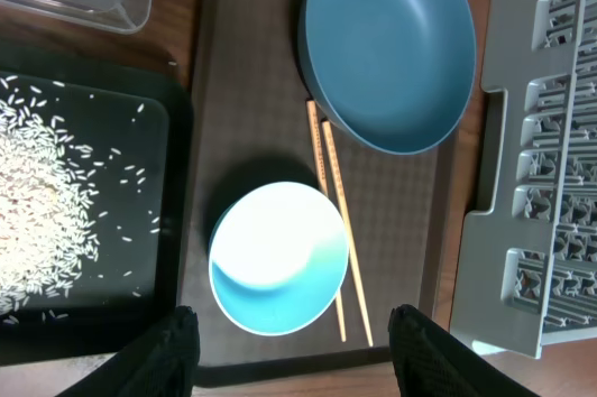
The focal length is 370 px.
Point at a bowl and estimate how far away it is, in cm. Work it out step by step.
Location: (279, 240)
Edge pixels: (209, 259), (347, 259)
Size in pixels = 347 − 209 = 138 px
True size ≈ 11.6 cm
Depth = focal length × true size ÷ size in pixels = 370 × 11.6 ÷ 138 = 31.1 cm
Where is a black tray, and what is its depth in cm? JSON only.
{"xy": [112, 316], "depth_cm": 27.1}
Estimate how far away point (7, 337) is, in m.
0.238
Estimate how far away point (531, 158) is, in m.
0.401
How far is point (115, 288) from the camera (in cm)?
27.2
